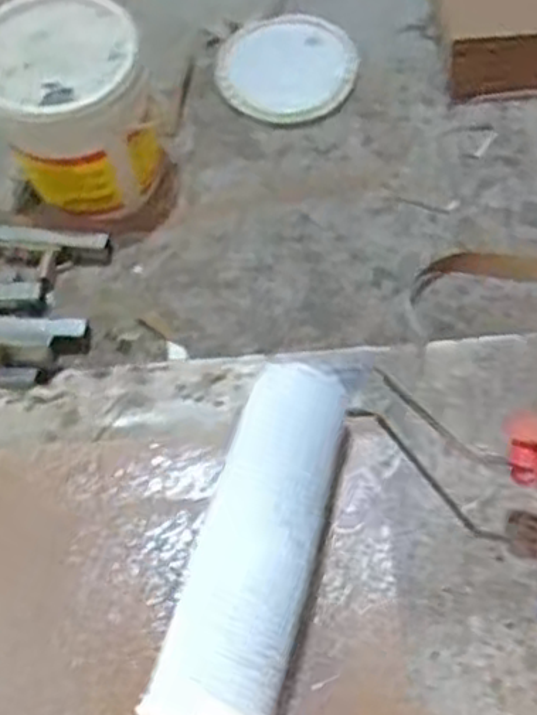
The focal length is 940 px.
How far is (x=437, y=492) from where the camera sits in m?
0.58

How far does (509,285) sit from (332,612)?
1225 mm

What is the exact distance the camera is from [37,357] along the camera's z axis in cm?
159.2

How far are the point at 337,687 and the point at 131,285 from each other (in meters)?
1.30

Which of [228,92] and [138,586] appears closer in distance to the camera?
[138,586]

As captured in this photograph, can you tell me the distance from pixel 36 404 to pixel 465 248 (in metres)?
1.24

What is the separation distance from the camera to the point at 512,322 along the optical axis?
1.64 meters

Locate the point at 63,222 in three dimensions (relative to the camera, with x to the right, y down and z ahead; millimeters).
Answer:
(-368, -240, 1771)

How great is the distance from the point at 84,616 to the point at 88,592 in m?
0.01

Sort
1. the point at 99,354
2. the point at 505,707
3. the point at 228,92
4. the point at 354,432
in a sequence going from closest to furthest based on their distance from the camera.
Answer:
1. the point at 505,707
2. the point at 354,432
3. the point at 99,354
4. the point at 228,92

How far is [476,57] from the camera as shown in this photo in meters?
1.80

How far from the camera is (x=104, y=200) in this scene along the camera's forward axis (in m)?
1.76

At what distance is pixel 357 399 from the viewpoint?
2.026ft

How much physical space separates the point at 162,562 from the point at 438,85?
1.58 m

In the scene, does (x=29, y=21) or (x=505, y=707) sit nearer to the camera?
(x=505, y=707)

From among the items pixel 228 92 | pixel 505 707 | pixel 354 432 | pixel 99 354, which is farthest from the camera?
pixel 228 92

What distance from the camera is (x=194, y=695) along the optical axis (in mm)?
464

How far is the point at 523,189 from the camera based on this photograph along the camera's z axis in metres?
1.78

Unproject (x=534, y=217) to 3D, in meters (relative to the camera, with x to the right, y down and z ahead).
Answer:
(0.502, -0.264, 1.757)

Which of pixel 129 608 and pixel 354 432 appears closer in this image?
pixel 129 608

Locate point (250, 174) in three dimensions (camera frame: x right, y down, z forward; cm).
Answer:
(-3.2, -35.0, 186.1)

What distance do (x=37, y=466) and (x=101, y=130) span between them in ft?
3.66

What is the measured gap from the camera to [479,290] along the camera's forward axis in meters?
1.66
